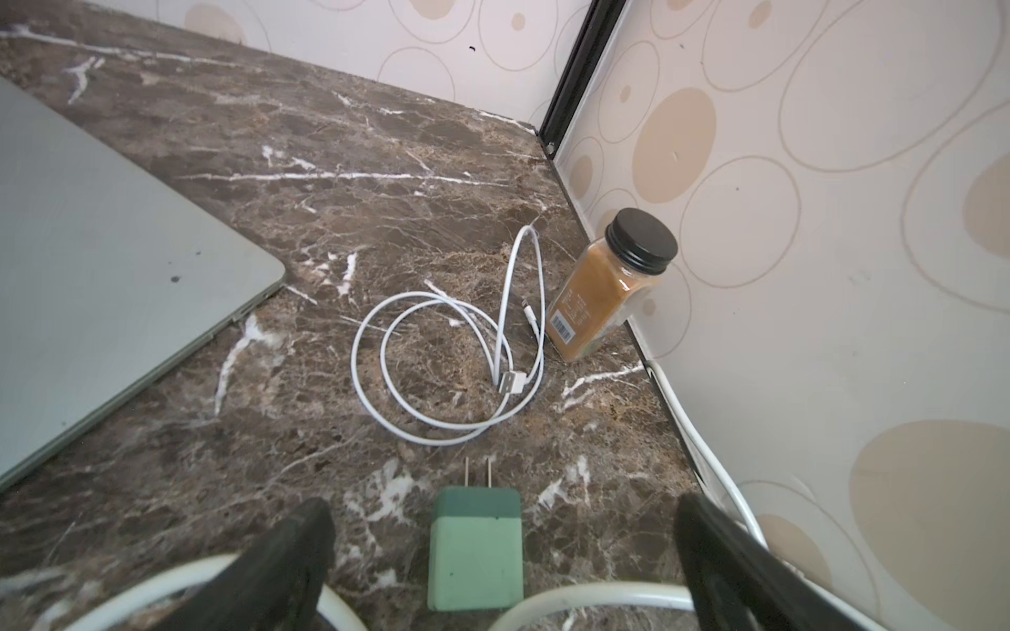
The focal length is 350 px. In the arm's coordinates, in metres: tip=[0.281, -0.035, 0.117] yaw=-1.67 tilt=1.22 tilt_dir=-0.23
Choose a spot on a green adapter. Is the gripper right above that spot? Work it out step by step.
Green adapter: pixel (475, 558)
Where the gripper would land: (440, 568)
Gap right in the picture ≈ 0.015 m
Gap up in the picture ≈ 0.004 m
Picture right, in the arm's axes = (cos(yaw), sin(yaw)) = (cos(-1.67), sin(-1.67)) = (-0.099, -0.995)
Picture up, in the arm's axes = (-sin(yaw), cos(yaw)) = (0.995, -0.099)
Move = gap right * picture right + gap up * picture up = 0.015 * (-0.099, -0.995) + 0.004 * (0.995, -0.099) = (0.002, -0.015) m
New position = tip + move = (0.281, -0.035) + (0.002, -0.015) = (0.283, -0.050) m
Length of the move = sqrt(0.002^2 + (-0.015)^2) = 0.015 m
Lined up (within 0.02 m)? 0.015 < 0.02, so yes
